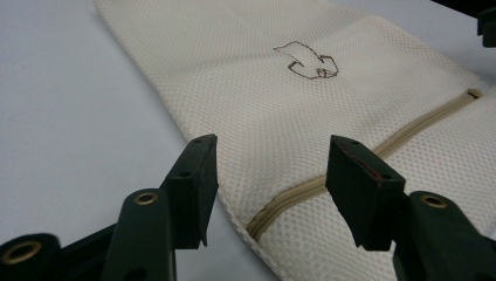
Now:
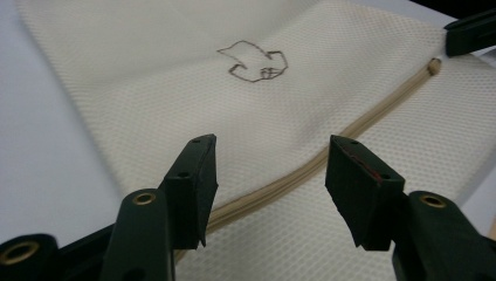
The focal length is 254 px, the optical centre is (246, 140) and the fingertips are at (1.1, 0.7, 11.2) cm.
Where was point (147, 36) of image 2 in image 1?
[209, 32]
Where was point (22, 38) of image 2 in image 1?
[102, 30]
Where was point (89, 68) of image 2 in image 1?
[162, 58]
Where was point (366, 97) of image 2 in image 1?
[416, 106]
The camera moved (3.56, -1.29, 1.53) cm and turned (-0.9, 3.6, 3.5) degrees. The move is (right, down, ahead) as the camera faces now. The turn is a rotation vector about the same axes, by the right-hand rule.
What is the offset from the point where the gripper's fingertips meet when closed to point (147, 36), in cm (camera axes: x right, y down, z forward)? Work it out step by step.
In image 1: (209, 32)
Lens distortion: small
Corrected for the turn = (209, 32) rotated by (0.9, -3.6, -3.5) degrees = (185, 29)
Disparity in x = 185 − 147 = 38 px
Pixels from centre = 185 − 246 = -61 px
Depth = (focal length × move right − pixels from centre × move ahead) / disparity = (254 × 3.56 − (-61) × 1.53) / 38 = (904.24 − (-93.33)) / 38 = 997.57 / 38 = 26.3 cm
Right of the camera = (x − centre x) × depth / focal length = (147 − 246) × 26.3 / 254 = -10.3 cm
Down from the camera = (y − centre y) × depth / focal length = (36 − 140) × 26.3 / 254 = -10.8 cm
Offset = (right, down, depth) − fingertips = (-10.3, -10.8, 26.3) − (1.1, 0.7, 11.2) = (-11.4, -11.5, 15.1) cm
Is that point where the fingertips would close? no
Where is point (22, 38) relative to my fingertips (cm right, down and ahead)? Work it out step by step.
In image 1: (102, 30)
Lens distortion: small
Corrected for the turn = (102, 30) rotated by (0.9, -3.6, -3.5) degrees = (72, 31)
Disparity in x = 72 − 22 = 50 px
Pixels from centre = 72 − 246 = -174 px
Depth = (focal length × move right − pixels from centre × move ahead) / disparity = (254 × 3.56 − (-174) × 1.53) / 50 = (904.24 − (-266.22)) / 50 = 1170.46 / 50 = 23.4 cm
Right of the camera ≈ -20.8 cm
Down from the camera ≈ -9.5 cm
Offset = (right, down, depth) − fingertips = (-20.8, -9.5, 23.4) − (1.1, 0.7, 11.2) = (-21.9, -10.2, 12.2) cm
Is that point where the fingertips would close? no
